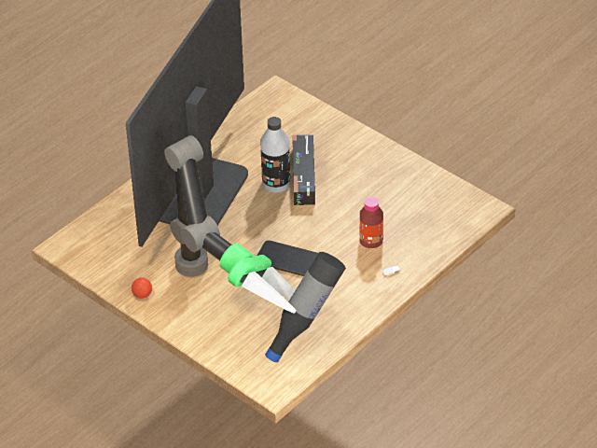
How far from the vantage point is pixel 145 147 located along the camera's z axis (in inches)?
151.45

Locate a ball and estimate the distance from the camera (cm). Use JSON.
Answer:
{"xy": [141, 287], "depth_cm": 394.6}

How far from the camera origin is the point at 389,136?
5.330 meters

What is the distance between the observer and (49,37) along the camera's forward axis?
5676 millimetres

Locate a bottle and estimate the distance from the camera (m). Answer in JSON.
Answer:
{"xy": [275, 157], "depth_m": 4.128}

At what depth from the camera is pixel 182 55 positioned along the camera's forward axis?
3.911 metres

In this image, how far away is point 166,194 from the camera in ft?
13.193

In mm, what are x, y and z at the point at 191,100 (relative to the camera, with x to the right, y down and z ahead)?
(-219, -253, 3992)

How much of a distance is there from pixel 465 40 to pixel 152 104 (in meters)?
1.983

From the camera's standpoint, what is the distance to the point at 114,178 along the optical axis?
522.9 centimetres

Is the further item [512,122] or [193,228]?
[512,122]

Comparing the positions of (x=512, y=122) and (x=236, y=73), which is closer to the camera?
(x=236, y=73)

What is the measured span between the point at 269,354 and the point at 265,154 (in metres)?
0.559

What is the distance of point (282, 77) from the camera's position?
552.5cm

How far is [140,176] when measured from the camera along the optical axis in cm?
385.8

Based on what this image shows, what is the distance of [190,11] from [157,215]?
6.091ft

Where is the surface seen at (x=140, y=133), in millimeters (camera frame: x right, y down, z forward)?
(-309, -178, 3801)

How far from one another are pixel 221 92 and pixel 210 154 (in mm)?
145

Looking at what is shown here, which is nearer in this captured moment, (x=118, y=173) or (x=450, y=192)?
(x=450, y=192)
